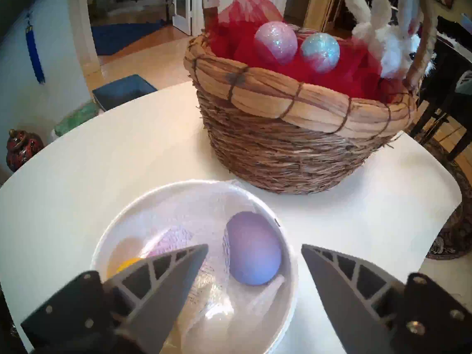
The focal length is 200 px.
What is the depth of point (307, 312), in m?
0.165
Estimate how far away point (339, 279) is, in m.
0.079
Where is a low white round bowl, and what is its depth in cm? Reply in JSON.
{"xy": [288, 261], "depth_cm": 14.0}
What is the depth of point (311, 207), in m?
0.230
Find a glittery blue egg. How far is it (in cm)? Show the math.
Position in the image: (320, 52)
Edge pixels: (308, 36), (335, 67)
Apparent span = √((335 − 308)² + (67 − 36)²) = 41 px
Real span ≈ 3.9 cm
Distance from the camera = focal length × real span / apparent span = 200 × 3.9 / 41 = 19.0 cm
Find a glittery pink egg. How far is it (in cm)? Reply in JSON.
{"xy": [275, 42], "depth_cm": 15.7}
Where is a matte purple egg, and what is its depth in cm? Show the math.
Position in the image: (253, 249)
Edge pixels: (252, 212), (258, 285)
Apparent span = √((258 − 252)² + (285 − 212)²) = 73 px
Real span ≈ 5.5 cm
Distance from the camera = focal length × real span / apparent span = 200 × 5.5 / 73 = 15.1 cm
